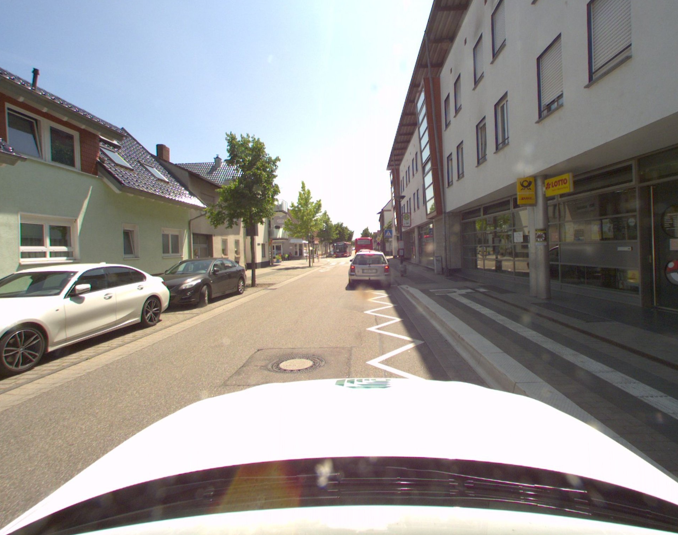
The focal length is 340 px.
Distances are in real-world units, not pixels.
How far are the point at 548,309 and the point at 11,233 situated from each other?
1358cm

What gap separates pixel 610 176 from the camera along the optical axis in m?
7.38

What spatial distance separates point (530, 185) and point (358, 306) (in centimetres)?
528

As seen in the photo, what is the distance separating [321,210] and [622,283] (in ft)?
93.7

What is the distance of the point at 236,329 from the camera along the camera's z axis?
22.9 ft

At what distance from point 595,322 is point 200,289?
9.50m

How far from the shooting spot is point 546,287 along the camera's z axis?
8.20 meters

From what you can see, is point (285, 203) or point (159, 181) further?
point (285, 203)

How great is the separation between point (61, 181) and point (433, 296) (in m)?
12.1

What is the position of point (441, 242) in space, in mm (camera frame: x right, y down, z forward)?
(5570, -1334, 18028)

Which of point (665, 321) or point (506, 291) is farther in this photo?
point (506, 291)

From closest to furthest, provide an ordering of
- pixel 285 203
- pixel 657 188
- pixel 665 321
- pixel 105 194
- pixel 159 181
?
pixel 665 321, pixel 657 188, pixel 105 194, pixel 159 181, pixel 285 203

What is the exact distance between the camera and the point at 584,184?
8227 millimetres

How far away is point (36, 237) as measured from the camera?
10.9 m

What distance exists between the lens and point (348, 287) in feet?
44.5

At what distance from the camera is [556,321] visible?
19.3ft

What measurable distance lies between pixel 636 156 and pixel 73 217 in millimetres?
15699

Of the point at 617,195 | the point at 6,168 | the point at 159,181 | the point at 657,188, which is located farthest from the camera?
the point at 159,181

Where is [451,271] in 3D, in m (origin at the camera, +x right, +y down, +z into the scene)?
(5.65, 0.17, 16.79)

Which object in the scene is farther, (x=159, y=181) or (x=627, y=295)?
(x=159, y=181)

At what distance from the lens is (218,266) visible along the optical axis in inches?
495

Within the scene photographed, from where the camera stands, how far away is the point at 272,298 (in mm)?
11714

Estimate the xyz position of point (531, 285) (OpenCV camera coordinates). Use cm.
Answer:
(502, 45, 867)
